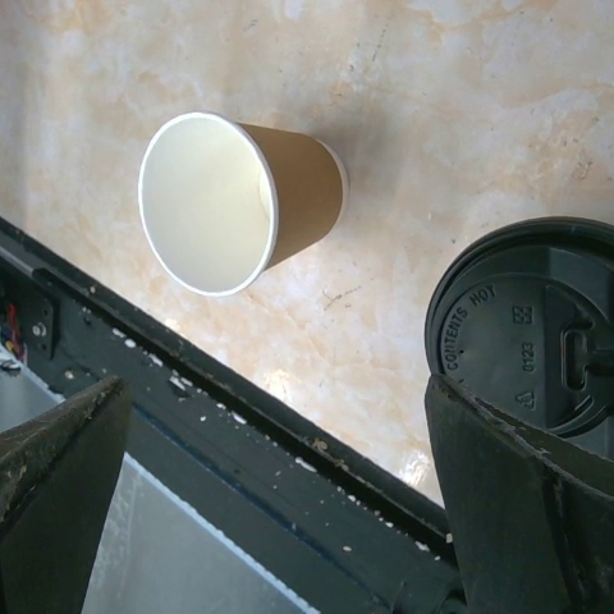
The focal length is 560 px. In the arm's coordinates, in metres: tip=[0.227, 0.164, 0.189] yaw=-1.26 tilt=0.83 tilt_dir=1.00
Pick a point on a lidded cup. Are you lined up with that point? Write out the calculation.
Lidded cup: pixel (568, 334)
Going straight down, the gripper lands at: (475, 277)
Offset right in the picture ≈ 0.060 m
Offset up in the picture ≈ 0.006 m (measured parallel to the ground, though from here the point appears below the landing spot)
Picture right, in the arm's axes = (cos(yaw), sin(yaw)) = (cos(-1.26), sin(-1.26)) = (0.306, -0.952)
Picture up, in the arm's axes = (-sin(yaw), cos(yaw)) = (0.952, 0.306)
Move = offset right * picture right + offset up * picture up = 0.060 * (0.306, -0.952) + 0.006 * (0.952, 0.306) = (0.024, -0.055) m
Target = tip + move = (0.227, 0.164) + (0.024, -0.055) = (0.251, 0.109) m
Distance to move = sqrt(0.024^2 + (-0.055)^2) = 0.060 m
Lined up (within 0.02 m)? 0.060 >= 0.02, so no
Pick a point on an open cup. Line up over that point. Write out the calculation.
Open cup: pixel (237, 204)
Going straight down, the gripper lands at: (475, 277)
Offset right in the picture ≈ -0.136 m
Offset up in the picture ≈ 0.034 m
Picture right, in the arm's axes = (cos(yaw), sin(yaw)) = (cos(-1.26), sin(-1.26)) = (0.306, -0.952)
Picture up, in the arm's axes = (-sin(yaw), cos(yaw)) = (0.952, 0.306)
Move = offset right * picture right + offset up * picture up = -0.136 * (0.306, -0.952) + 0.034 * (0.952, 0.306) = (-0.009, 0.140) m
Target = tip + move = (0.227, 0.164) + (-0.009, 0.140) = (0.218, 0.304) m
Distance to move = sqrt((-0.009)^2 + 0.140^2) = 0.140 m
Lined up already (within 0.02 m)? 0.140 >= 0.02, so no
